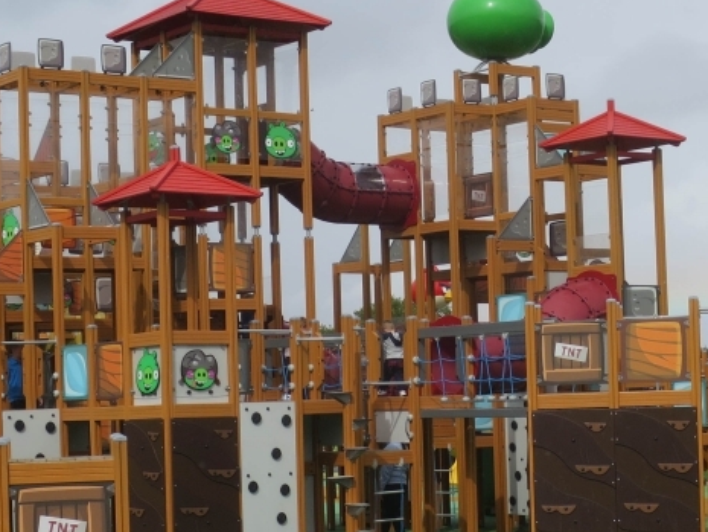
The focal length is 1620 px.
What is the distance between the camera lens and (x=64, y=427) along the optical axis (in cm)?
1905

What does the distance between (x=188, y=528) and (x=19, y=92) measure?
847 centimetres

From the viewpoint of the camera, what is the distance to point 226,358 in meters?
18.0

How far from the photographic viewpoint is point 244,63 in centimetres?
2327

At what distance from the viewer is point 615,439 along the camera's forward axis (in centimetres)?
1663

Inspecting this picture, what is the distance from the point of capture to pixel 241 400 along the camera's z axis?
18.2 meters

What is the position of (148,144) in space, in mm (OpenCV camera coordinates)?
(-2947, -1744, 23492)

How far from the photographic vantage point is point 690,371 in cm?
1671

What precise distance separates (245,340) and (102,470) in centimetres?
848

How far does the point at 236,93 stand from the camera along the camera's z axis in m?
23.3

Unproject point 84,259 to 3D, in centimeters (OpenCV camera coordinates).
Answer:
(-367, -8, 2228)

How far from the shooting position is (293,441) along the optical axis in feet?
59.2

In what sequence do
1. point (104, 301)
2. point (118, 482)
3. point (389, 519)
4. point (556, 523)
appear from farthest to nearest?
point (104, 301) > point (389, 519) > point (556, 523) > point (118, 482)

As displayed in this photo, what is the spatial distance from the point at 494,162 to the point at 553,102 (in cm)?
136

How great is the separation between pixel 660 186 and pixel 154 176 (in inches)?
273

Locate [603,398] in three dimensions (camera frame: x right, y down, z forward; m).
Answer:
(2.59, 1.38, 16.76)

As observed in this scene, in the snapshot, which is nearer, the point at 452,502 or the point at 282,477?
the point at 282,477

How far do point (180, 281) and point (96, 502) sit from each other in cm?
1077

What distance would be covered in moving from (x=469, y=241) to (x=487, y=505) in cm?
509

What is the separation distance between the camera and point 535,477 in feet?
55.6

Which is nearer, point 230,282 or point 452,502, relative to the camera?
point 230,282

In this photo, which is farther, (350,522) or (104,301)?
(104,301)

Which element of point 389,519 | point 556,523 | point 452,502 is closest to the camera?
point 556,523
